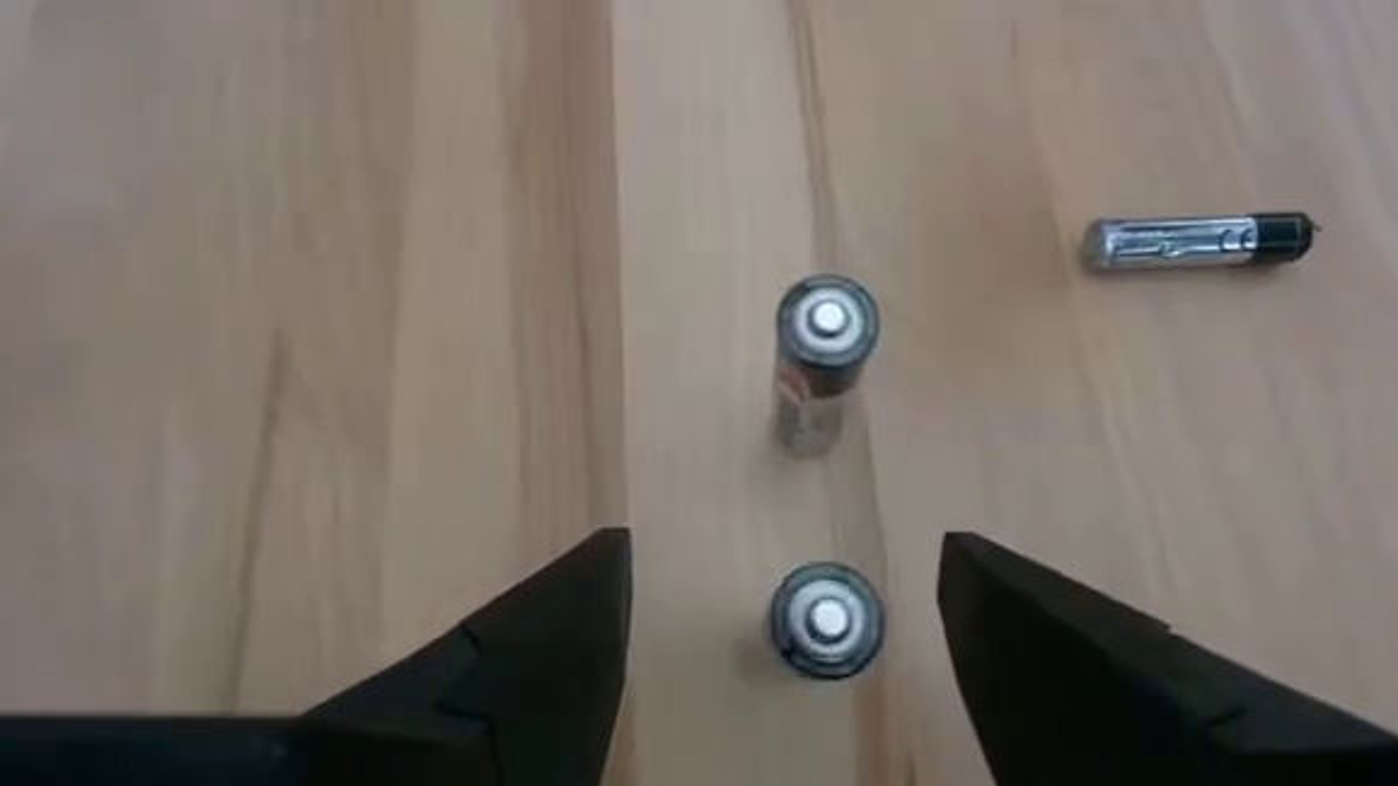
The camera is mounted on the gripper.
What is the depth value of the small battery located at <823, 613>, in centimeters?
9.1cm
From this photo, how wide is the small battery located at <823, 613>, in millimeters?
13mm
